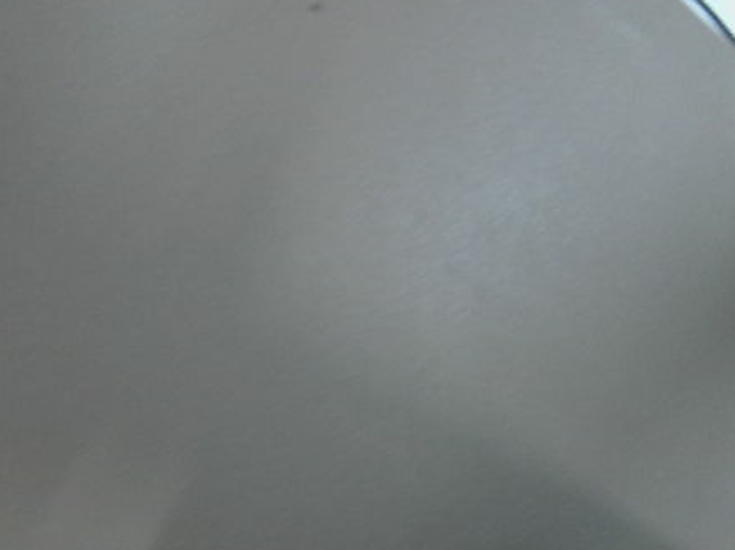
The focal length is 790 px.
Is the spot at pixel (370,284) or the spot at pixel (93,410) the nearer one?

The spot at pixel (93,410).

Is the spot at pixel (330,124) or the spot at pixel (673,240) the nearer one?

The spot at pixel (330,124).

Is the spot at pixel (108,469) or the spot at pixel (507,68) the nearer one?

The spot at pixel (108,469).

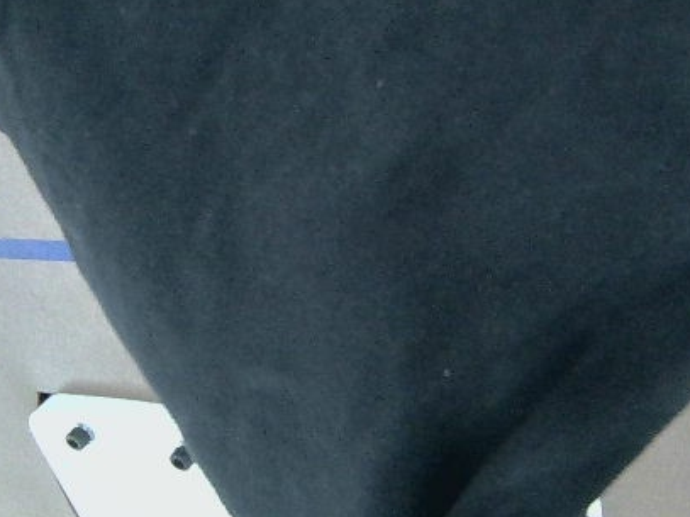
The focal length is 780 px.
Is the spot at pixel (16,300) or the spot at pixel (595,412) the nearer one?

The spot at pixel (595,412).

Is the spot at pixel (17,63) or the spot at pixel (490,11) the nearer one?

The spot at pixel (490,11).

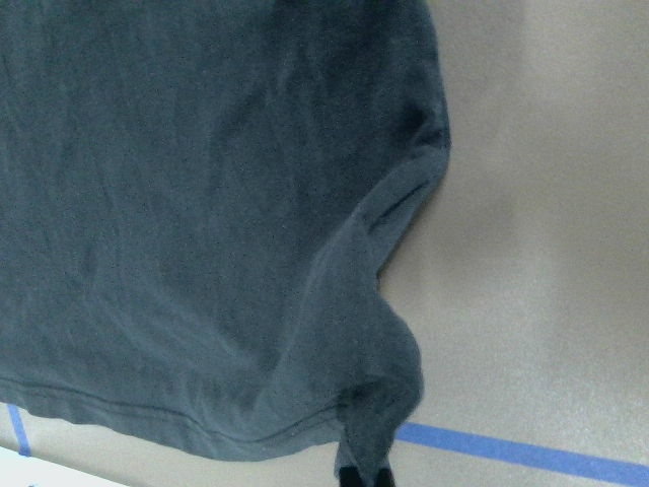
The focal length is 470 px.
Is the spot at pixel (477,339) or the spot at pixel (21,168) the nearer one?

The spot at pixel (477,339).

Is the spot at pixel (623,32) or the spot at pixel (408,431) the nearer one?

The spot at pixel (623,32).

